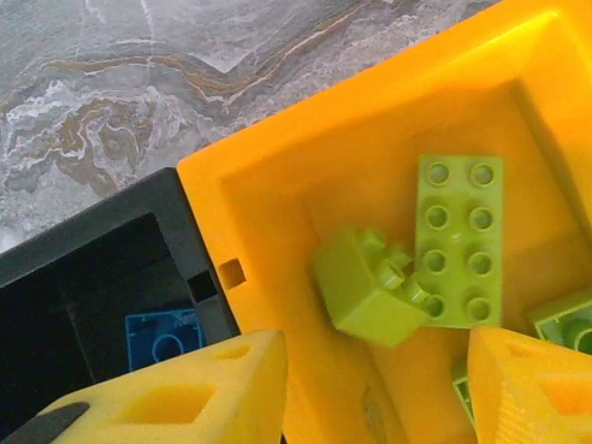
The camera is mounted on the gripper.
Prompt: Cutting a strip off one side of this photo to lose the small yellow-green lego at column 368, row 285 but keep the flat yellow-green lego at column 461, row 236, which side should I cut, left or right?
Response: Left.

Prompt: Would sliding the flat yellow-green lego at column 461, row 236 a little leftward in the image bring it nearer to the small yellow-green lego at column 368, row 285?
Response: Yes.

Prompt: Want the blue lego at column 164, row 336 closer to the image centre? Push it from which side, left or right?
Response: Left.

Prompt: If the image were cropped to keep only x >= width / 2, would the blue lego at column 164, row 336 be cut out?
Response: Yes.

Prompt: After turning the picture upside down, would the blue lego at column 164, row 336 end up nearer the top edge than the flat yellow-green lego at column 461, row 236?
Response: Yes.

